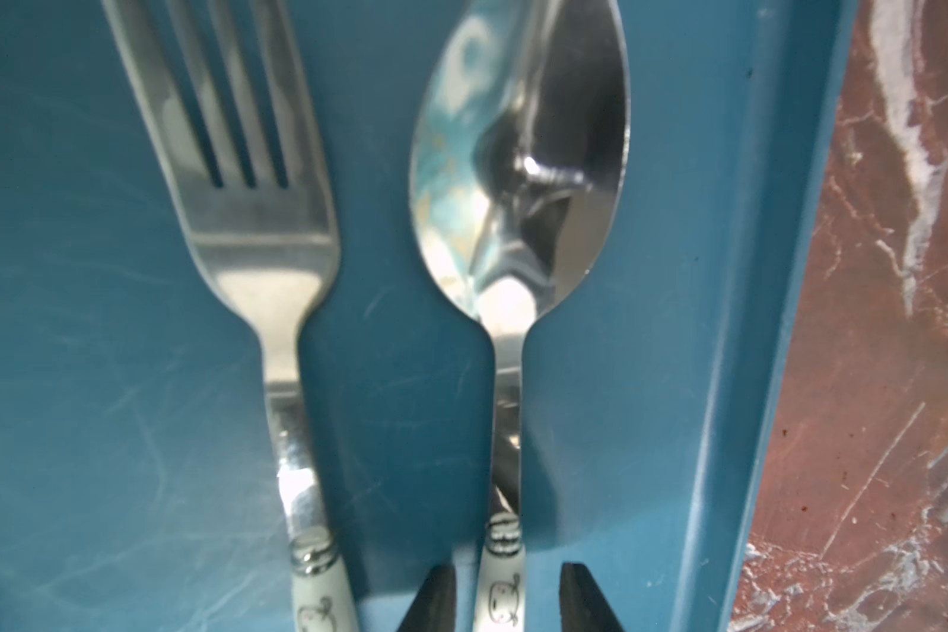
the fork @ <247, 215> offset left or right of the fingertips (inches): 1.7 to the left
Tool tip up/down in camera frame to the blue tray @ <62, 338>: up
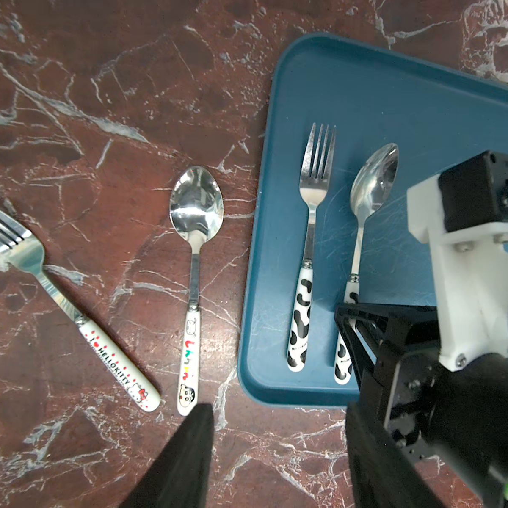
the blue tray @ <489, 132> offset left or right of the fingertips (inches): 7.1 to the right
Tool tip up/down in camera frame to the blue tray @ <489, 132>: up
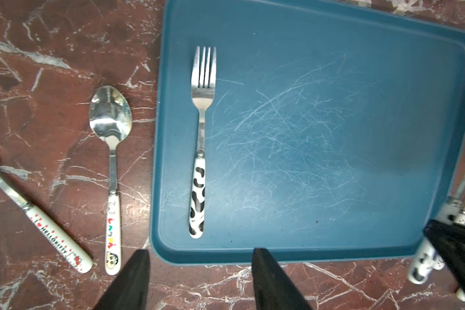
the tray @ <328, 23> offset left or right of the fingertips (inches): 5.3 to the right
Tool tip up/down in camera frame to the tray: up
